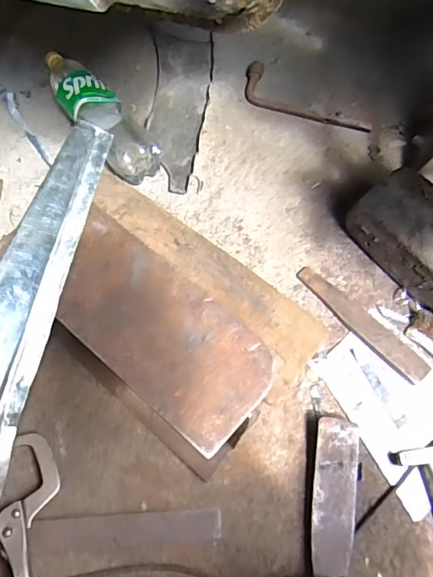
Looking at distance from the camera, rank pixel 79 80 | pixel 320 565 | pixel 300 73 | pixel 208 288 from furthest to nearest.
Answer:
pixel 300 73, pixel 79 80, pixel 208 288, pixel 320 565

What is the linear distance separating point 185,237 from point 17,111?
46.2 centimetres

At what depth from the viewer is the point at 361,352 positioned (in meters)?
0.735

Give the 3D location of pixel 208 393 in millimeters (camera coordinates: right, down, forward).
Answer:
(-8, 101, 445)

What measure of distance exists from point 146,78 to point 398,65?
55.0cm

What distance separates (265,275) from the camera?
791mm

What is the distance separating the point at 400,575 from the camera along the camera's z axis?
618 mm

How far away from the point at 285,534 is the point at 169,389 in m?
0.324

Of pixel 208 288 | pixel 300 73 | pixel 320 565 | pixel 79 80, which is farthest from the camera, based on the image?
pixel 300 73

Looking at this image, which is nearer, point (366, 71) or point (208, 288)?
point (208, 288)

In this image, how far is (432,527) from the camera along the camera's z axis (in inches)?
25.24

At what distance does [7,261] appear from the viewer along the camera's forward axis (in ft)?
1.402

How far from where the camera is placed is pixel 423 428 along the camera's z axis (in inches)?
27.29

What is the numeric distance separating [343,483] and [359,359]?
0.190 metres

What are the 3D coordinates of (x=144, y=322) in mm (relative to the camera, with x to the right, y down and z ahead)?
(-73, 35, 474)

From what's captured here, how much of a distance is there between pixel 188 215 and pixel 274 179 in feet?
0.603

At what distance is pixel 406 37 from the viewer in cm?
106.3

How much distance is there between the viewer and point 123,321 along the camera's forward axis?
0.474 meters

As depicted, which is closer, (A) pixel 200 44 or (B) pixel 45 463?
(B) pixel 45 463

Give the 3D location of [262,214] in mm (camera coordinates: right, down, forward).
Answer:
(84, -136, 851)

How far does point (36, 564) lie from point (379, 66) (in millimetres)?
1111

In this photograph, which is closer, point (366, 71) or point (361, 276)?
point (361, 276)

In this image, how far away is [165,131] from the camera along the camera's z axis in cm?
91.1
